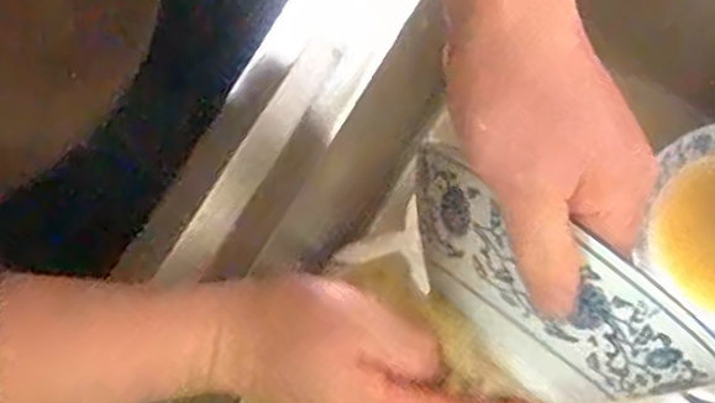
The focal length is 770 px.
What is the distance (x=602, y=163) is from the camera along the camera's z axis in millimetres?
288

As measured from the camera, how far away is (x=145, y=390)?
1.203ft

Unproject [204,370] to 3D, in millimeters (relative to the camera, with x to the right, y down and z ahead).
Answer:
(-70, 79, 365)

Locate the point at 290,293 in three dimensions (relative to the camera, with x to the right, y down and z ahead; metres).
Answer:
(-0.030, 0.043, 0.360)

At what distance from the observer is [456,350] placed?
0.357m

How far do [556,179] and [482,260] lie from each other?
0.062 meters

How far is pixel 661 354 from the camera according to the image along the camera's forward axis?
31.8cm

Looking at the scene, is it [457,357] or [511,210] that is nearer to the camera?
[511,210]

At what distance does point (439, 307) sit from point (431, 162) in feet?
0.227

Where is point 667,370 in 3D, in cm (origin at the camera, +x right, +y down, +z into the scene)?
(13.8, 7.6, 32.6)

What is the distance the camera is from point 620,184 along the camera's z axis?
28.8 centimetres

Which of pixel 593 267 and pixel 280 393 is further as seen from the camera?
pixel 280 393

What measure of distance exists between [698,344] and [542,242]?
0.282 feet

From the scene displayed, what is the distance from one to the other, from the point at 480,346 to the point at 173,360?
142 millimetres

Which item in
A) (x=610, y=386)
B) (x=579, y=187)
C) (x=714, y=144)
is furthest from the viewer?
(x=714, y=144)

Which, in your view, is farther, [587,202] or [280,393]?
[280,393]

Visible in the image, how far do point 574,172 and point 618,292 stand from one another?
0.183 ft

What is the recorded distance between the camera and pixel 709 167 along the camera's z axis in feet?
2.172

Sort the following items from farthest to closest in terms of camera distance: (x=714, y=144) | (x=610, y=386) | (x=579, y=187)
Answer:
(x=714, y=144) > (x=610, y=386) > (x=579, y=187)

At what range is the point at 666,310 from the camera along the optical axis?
30.2 cm

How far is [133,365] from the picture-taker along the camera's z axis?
364 millimetres

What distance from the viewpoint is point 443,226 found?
1.180 feet

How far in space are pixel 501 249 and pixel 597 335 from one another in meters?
0.056
